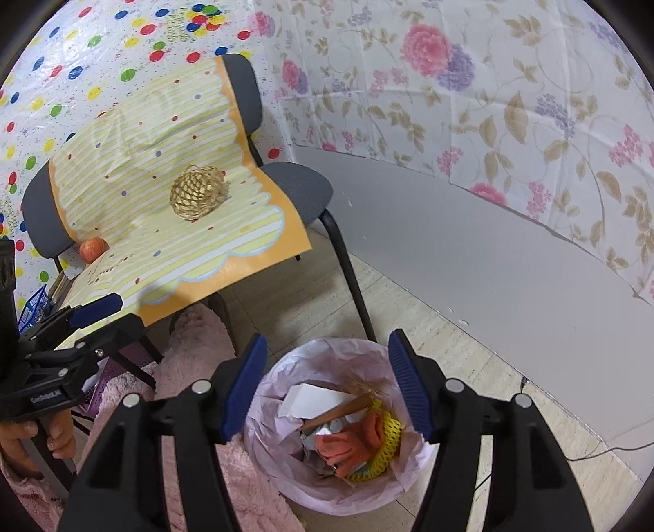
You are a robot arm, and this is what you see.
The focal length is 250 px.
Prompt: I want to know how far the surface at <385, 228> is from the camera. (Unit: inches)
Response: Depth: 28.1 inches.

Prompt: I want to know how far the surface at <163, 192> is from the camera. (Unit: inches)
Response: Depth: 20.6 inches.

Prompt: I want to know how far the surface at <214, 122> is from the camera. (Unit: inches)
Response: Depth: 19.2 inches.

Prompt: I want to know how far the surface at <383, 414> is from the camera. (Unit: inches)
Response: Depth: 15.3 inches.

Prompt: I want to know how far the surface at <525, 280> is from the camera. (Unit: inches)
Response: Depth: 15.3 inches.

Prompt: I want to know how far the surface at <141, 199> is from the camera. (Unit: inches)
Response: Depth: 19.6 inches.

